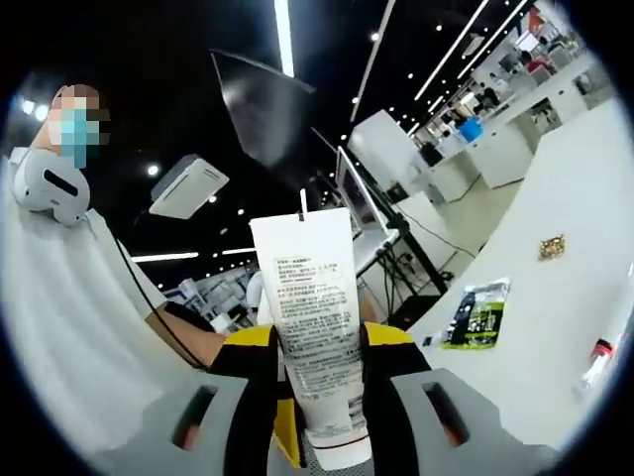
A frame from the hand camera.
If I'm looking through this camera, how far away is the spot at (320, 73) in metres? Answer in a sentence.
The spot at (320, 73) lies at roughly 2.38m from the camera.
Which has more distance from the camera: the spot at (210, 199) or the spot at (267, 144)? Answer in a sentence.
Comparing the spot at (210, 199) and the spot at (267, 144), the more distant object is the spot at (210, 199).
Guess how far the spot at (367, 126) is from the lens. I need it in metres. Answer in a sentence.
Looking through the camera, the spot at (367, 126) is about 4.13m away.
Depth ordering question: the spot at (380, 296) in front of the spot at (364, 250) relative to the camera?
No.
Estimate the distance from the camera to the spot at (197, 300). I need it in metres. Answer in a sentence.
The distance between the lens and the spot at (197, 300) is 4.23m.
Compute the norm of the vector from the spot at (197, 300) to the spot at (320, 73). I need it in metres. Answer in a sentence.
As the crow flies, the spot at (197, 300) to the spot at (320, 73) is 5.22m.
